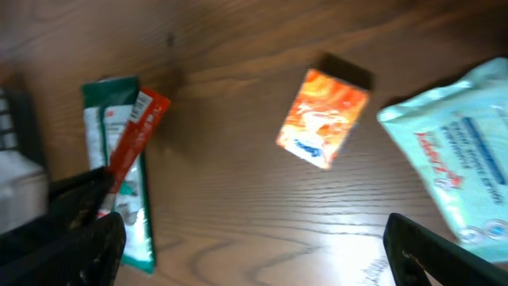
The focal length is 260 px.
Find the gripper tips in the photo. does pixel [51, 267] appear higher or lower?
Lower

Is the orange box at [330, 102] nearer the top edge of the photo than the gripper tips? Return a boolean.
True

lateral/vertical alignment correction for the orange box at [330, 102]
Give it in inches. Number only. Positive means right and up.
(2.5, 0.6)

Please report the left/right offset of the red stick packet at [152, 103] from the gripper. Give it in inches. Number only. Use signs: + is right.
-4.2

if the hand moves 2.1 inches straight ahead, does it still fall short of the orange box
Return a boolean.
True

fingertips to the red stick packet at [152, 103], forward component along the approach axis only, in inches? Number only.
7.7

